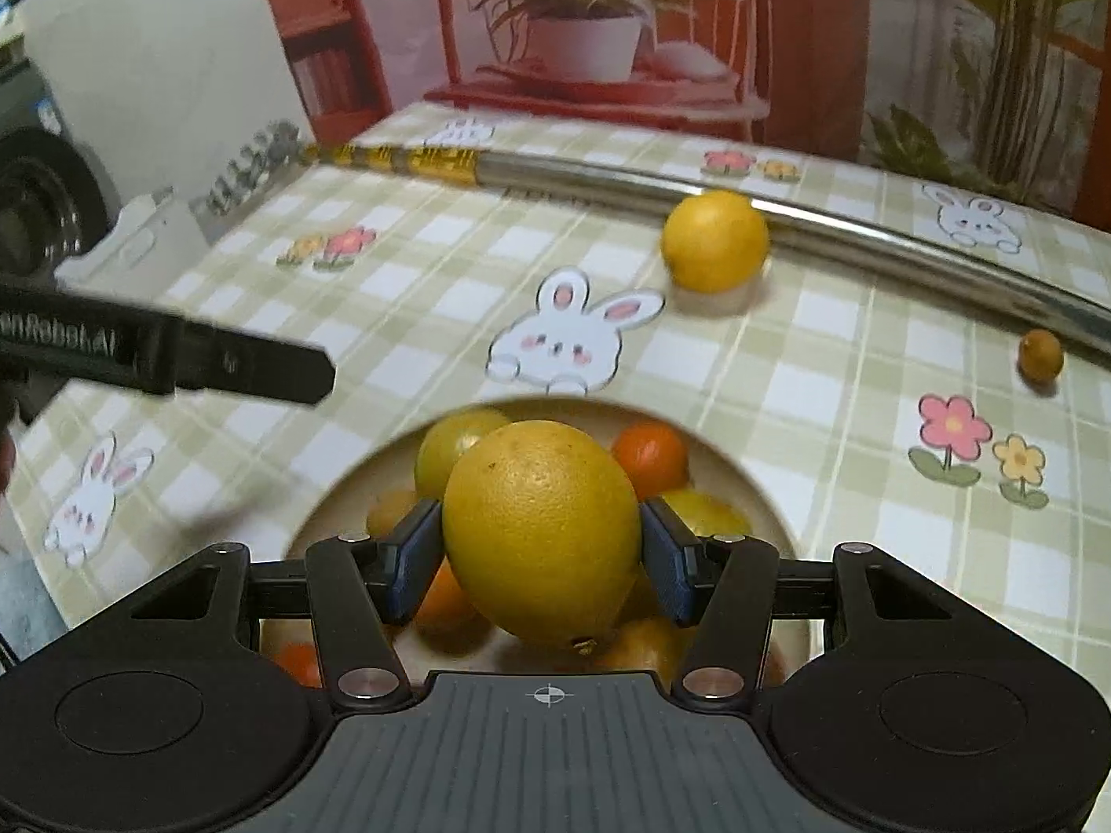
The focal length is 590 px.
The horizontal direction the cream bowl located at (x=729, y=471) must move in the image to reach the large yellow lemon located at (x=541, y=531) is left.
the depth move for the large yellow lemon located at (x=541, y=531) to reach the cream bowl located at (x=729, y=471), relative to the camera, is farther
